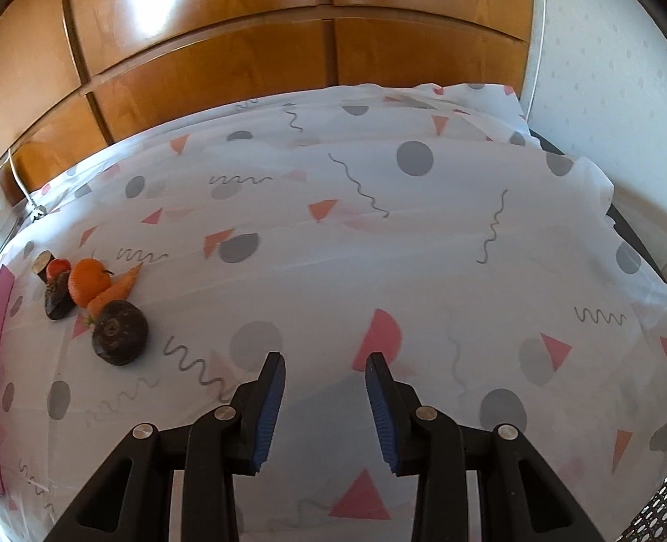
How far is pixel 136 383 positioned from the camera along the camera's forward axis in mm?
126

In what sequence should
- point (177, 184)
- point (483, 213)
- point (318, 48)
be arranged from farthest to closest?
1. point (318, 48)
2. point (177, 184)
3. point (483, 213)

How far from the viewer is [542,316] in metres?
0.144

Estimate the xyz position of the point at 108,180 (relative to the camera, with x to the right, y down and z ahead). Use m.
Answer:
(-0.278, -0.118, 0.252)

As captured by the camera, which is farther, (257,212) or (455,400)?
(257,212)

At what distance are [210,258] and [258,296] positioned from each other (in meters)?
0.054

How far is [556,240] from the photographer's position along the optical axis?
0.182m

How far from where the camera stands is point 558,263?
0.555ft

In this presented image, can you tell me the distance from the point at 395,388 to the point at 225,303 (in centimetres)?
11.6

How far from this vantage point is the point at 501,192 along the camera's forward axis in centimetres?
19.8

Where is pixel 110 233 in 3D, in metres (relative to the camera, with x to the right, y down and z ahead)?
(-0.228, -0.042, 0.219)

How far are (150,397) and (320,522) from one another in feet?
0.368

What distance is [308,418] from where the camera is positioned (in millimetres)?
118

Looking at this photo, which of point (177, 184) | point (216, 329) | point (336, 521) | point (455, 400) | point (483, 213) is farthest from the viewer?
point (177, 184)

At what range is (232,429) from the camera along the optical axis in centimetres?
6.7

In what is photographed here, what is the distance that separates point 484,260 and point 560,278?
7.1 cm

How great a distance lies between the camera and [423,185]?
8.49 inches

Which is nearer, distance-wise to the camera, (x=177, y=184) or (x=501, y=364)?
(x=501, y=364)

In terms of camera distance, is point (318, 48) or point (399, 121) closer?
point (399, 121)

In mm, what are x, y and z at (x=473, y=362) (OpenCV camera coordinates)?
(76, 48, 131)

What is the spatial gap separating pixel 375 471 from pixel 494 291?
127 millimetres

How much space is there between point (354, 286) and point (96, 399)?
18.4 centimetres

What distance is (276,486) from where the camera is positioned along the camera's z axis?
9.6cm
